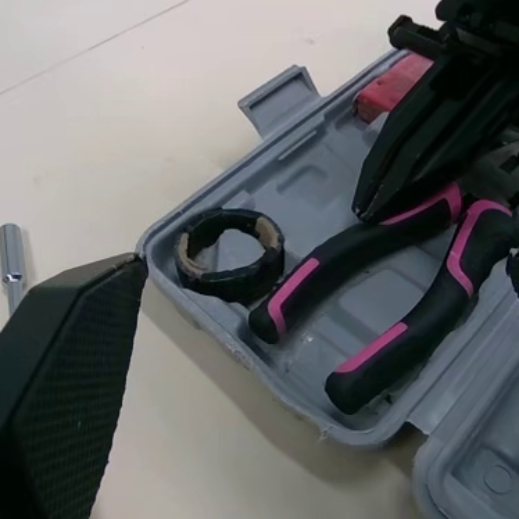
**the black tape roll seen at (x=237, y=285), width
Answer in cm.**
4.2 cm.

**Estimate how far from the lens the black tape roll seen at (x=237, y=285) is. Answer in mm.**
203 mm.

